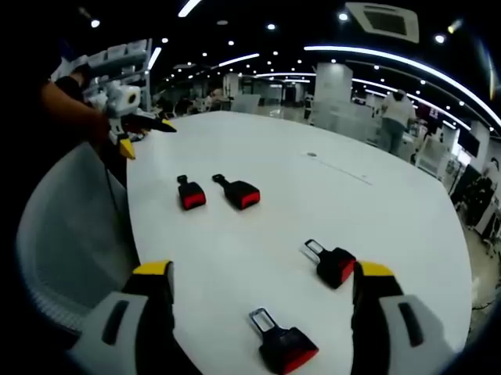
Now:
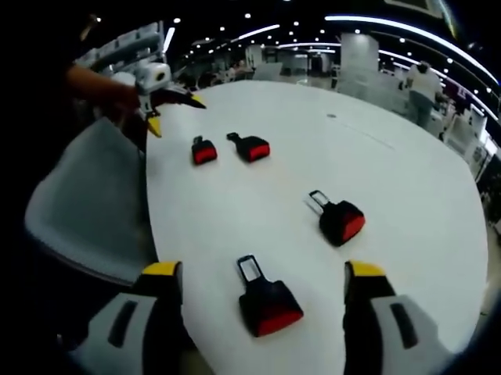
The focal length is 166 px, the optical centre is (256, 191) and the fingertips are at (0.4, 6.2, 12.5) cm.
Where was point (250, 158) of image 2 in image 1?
[241, 205]
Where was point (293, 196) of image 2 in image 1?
[288, 246]
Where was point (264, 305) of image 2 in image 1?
[284, 350]
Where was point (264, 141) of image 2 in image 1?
[254, 188]
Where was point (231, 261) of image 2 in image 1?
[242, 316]
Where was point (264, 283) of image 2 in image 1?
[280, 331]
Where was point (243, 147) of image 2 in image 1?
[232, 192]
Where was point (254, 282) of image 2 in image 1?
[269, 332]
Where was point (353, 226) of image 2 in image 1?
[348, 270]
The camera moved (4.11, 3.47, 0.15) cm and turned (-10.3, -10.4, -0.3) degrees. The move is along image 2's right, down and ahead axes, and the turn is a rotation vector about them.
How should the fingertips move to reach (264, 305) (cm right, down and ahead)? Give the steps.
Match in image 1: (284, 350)
Lens distortion: too large to triangulate
Depth ≈ 11.4 cm
Right of the camera ≈ 0.7 cm
Down from the camera ≈ 9.5 cm
From the fingertips = (right, down, depth) - fingertips = (0.7, 9.5, 11.4) - (0.4, 6.2, 12.5) = (0.3, 3.3, -1.1) cm
Is that point where the fingertips would close? no
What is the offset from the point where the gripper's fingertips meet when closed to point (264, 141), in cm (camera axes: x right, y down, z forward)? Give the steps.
Match in image 1: (254, 188)
Lens distortion: small
With the camera's turn undone = (254, 188) rotated by (10.3, 10.4, 0.3) degrees = (285, 157)
Disparity in x = 285 - 264 = 21 px
Pixels from centre = 285 - 256 = 29 px
Depth = (focal length · move right - pixels from centre · move ahead) / disparity = (166 · 4.11 - 29 · 0.15) / 21 = (682.26 - 4.35) / 21 = 677.91 / 21 = 32.3 cm
Right of the camera ≈ 1.8 cm
Down from the camera ≈ -10.0 cm
From the fingertips = (right, down, depth) - fingertips = (1.8, -10.0, 32.3) - (0.4, 6.2, 12.5) = (1.4, -16.2, 19.8) cm
Is that point where the fingertips would close? no
